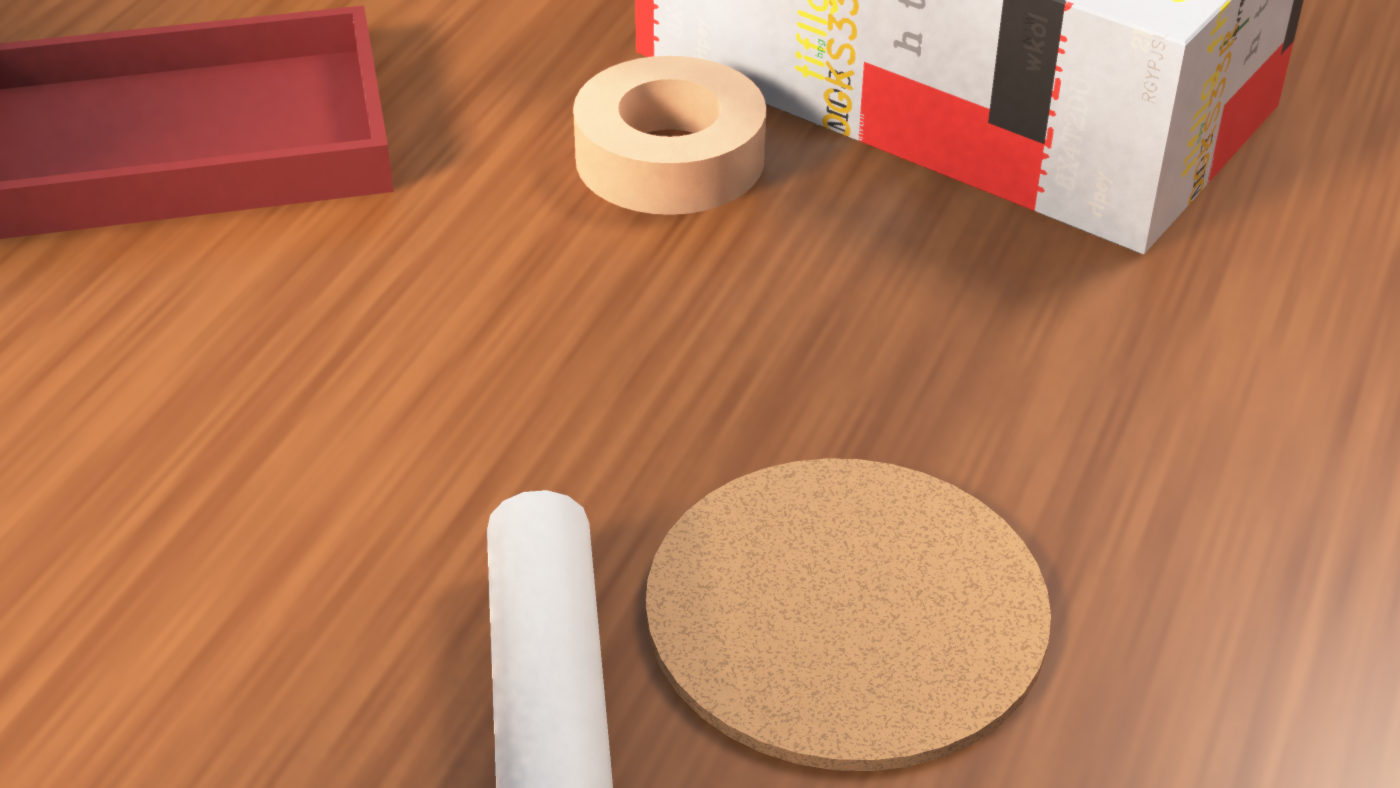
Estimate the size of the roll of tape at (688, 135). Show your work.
Real size ≈ 5.7 cm
Edges: (575, 135), (764, 135)
Size in pixels = 764 - 575 = 189 px
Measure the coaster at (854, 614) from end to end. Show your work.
Real size ≈ 9.7 cm
Edges: (646, 608), (1050, 621)
Size in pixels = sqrt((1050 - 646)^2 + (621 - 608)^2) = 404 px
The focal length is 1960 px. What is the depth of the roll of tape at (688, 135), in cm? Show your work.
Distance from the camera = focal length * real size / size in pixels = 1960 * 5.7 / 189 = 59.1 cm
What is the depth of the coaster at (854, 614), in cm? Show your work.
Distance from the camera = focal length * real size / size in pixels = 1960 * 9.7 / 404 = 47.1 cm
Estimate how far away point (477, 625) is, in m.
0.474
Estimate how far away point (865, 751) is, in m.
0.441
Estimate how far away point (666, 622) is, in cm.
47.0
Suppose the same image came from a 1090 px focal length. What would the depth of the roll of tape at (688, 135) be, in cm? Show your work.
Distance from the camera = focal length * real size / size in pixels = 1090 * 5.7 / 189 = 32.9 cm
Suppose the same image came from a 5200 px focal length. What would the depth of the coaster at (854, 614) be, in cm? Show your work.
Distance from the camera = focal length * real size / size in pixels = 5200 * 9.7 / 404 = 124.9 cm
